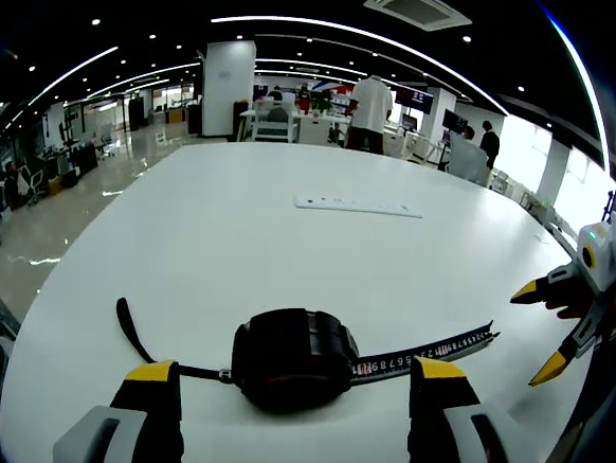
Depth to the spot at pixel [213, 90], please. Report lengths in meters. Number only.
4.566

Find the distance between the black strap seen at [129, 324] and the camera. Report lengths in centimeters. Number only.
16.4

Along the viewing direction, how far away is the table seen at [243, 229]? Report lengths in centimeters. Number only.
33.9

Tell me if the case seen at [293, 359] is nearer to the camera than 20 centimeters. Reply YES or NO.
YES.

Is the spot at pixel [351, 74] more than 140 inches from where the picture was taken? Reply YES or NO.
YES.

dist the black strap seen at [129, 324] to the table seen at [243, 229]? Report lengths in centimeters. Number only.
21.7

